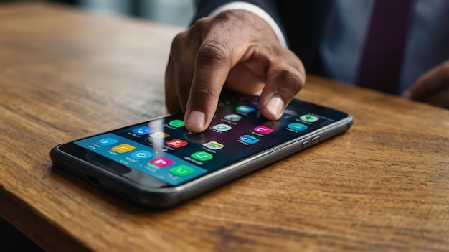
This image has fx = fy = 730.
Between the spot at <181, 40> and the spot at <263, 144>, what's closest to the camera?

The spot at <263, 144>.

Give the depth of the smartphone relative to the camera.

I'd say 33.6 cm.

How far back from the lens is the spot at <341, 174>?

Roughly 34.3 cm from the viewpoint.

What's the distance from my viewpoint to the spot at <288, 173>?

It's 34.3 cm away.

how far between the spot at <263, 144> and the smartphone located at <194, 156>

3.7 cm or so.

